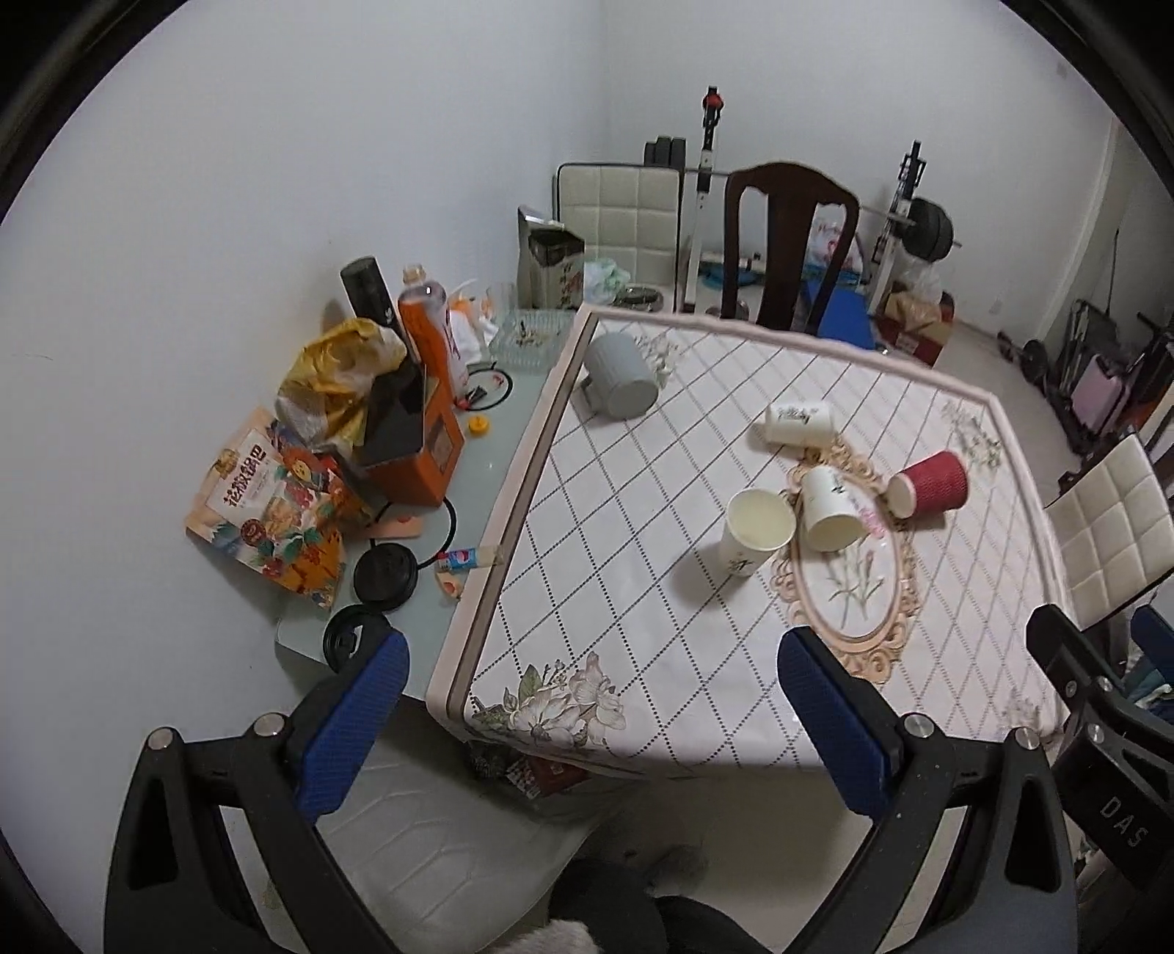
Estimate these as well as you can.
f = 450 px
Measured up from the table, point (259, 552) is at 12 centimetres.
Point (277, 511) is 13 centimetres above the table.
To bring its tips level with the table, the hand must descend 34 centimetres.
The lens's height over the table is 47 centimetres.
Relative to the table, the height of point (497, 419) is 0 centimetres.
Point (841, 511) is 7 centimetres above the table.
